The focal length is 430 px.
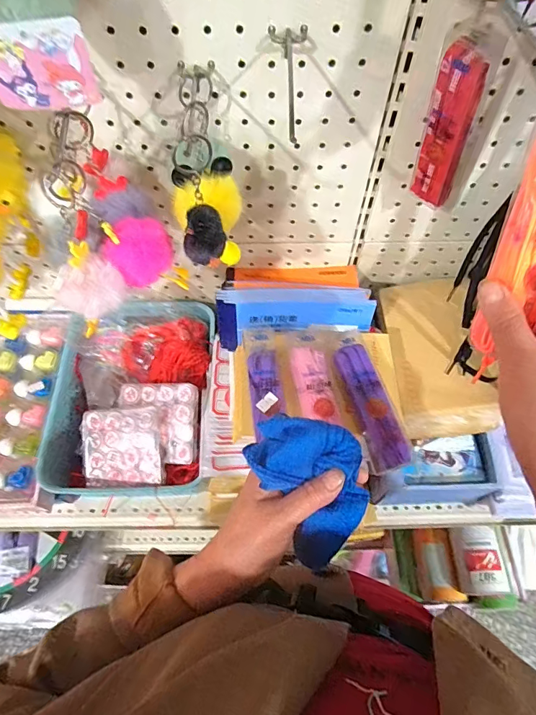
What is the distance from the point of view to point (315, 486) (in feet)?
1.050

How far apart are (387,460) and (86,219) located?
1.163 feet

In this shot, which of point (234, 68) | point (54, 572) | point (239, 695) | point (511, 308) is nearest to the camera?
point (239, 695)

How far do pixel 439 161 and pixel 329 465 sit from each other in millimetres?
292

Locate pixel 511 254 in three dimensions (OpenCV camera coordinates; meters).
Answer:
(0.151, -0.063, 0.265)

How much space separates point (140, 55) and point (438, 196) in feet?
0.966

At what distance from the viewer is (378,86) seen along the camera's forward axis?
0.373m

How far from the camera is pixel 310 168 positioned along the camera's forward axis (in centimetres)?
44.1

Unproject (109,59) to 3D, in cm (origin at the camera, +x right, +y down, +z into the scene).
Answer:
(-12.8, -24.2, 34.7)

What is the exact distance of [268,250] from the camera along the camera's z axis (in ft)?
1.787

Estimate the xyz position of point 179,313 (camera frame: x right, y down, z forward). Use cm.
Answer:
(-12.9, -6.4, 62.0)

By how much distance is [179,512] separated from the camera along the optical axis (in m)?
0.584

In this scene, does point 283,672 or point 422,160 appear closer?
point 283,672

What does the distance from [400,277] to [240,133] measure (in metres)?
0.301

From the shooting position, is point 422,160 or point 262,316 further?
point 262,316

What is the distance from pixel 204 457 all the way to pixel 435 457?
0.939 ft

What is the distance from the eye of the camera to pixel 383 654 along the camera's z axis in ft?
0.887

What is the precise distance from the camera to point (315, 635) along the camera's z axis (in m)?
0.250

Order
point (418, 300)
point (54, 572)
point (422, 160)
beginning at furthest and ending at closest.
point (54, 572), point (418, 300), point (422, 160)

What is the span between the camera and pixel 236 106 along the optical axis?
0.385 metres

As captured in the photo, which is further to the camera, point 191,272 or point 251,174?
point 191,272

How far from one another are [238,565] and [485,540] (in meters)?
0.475

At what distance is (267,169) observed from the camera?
0.442m
